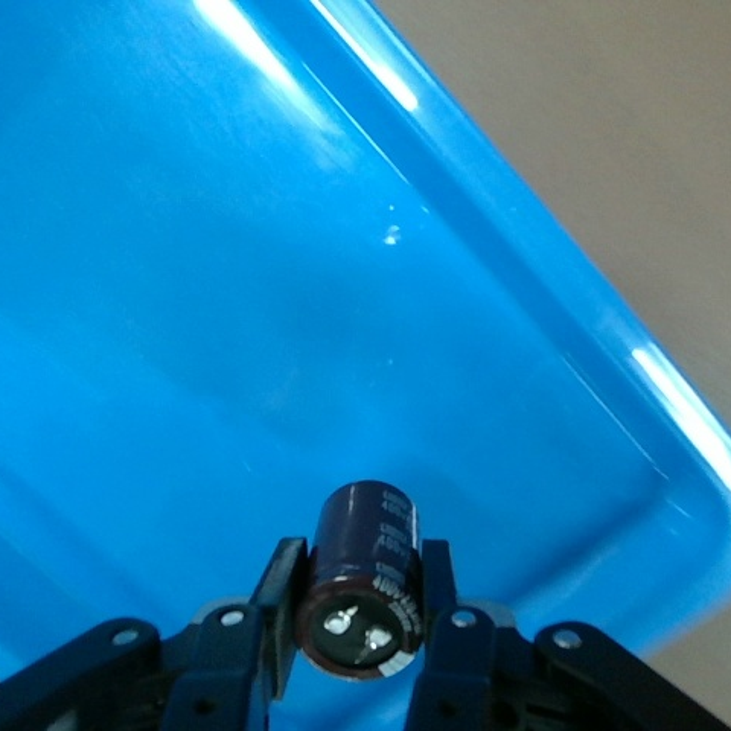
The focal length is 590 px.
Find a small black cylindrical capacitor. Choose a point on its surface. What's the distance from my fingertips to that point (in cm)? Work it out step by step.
Where the fingertips would meet: at (362, 595), depth ≈ 16.4 cm
Small black cylindrical capacitor: at (358, 577), depth ≈ 13.3 cm
Forward = object depth − fingertip depth = 13.3 − 16.4 = -3.1 cm
Right of the fingertips ≈ 0.1 cm
Down from the fingertips ≈ -1.6 cm
Total distance = √(forward² + right² + down²) = √((-3.1)² + 0.1² + (-1.6)²) = 3.5 cm
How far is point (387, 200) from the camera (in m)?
0.20
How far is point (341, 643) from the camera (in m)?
0.14
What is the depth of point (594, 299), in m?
0.17
